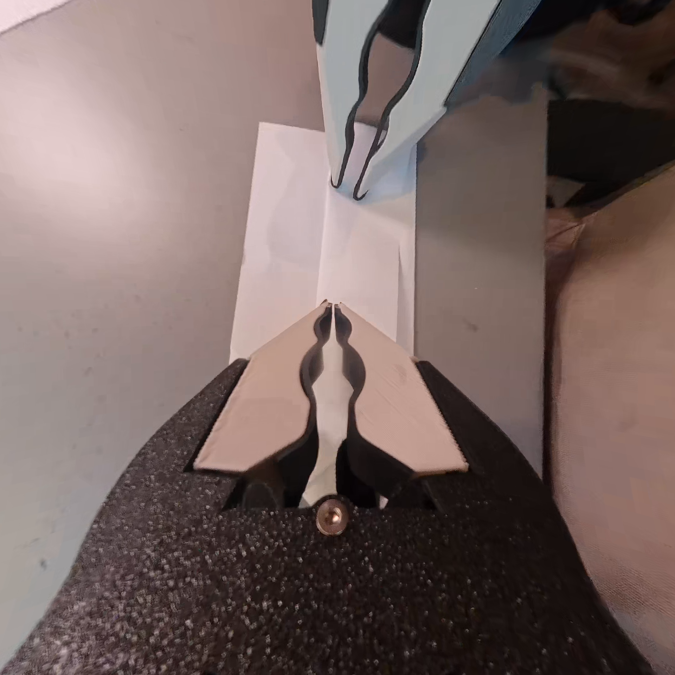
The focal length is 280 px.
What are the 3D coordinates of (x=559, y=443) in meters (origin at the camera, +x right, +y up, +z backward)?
(0.133, -0.063, -0.170)

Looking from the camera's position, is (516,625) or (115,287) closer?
(516,625)

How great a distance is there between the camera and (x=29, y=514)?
0.462ft

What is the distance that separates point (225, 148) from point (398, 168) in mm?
114

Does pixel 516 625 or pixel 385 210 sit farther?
pixel 385 210

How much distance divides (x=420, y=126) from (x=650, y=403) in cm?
17.5

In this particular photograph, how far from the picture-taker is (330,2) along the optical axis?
11.8 centimetres

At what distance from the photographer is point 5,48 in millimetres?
173

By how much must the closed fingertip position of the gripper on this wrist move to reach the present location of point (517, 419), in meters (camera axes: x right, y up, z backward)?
(0.112, -0.065, -0.024)

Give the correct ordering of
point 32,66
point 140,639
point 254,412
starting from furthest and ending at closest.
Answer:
point 32,66 > point 254,412 > point 140,639

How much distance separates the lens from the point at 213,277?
16.9 centimetres

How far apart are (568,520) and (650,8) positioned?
118.5 centimetres

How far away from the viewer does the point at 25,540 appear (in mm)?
139

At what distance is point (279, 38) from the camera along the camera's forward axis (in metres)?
0.20

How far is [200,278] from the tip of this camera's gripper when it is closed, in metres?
0.09

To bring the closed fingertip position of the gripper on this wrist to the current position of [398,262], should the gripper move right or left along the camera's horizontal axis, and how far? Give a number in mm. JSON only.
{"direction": "right", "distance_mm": 39}

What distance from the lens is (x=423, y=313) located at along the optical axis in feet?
0.59

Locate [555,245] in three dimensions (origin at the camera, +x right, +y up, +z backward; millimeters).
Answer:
(167, 70, -218)

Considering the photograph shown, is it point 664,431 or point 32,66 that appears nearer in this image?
point 664,431

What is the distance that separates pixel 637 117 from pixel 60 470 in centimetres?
57.4

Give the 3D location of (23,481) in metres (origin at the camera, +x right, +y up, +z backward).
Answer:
(-0.158, -0.072, -0.142)

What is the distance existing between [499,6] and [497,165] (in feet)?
0.35

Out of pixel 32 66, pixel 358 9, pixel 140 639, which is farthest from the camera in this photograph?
pixel 32 66

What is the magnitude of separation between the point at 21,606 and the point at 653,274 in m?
0.36

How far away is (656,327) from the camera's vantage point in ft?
0.46

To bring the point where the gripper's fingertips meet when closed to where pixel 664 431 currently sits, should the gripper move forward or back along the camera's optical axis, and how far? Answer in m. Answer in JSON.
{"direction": "back", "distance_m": 0.024}

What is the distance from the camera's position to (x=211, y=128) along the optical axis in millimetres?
182
